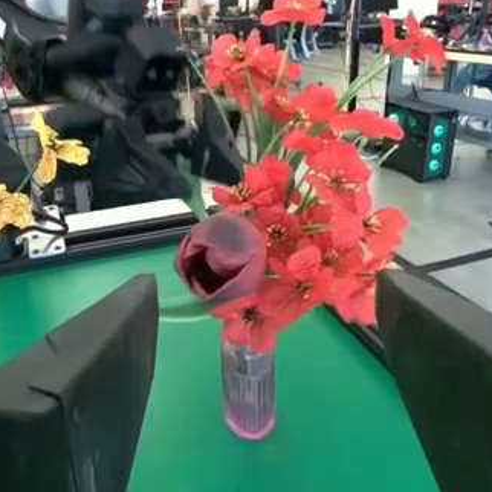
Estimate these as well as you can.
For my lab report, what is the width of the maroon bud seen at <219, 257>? 3.6 cm
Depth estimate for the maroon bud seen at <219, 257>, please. 19.3 cm
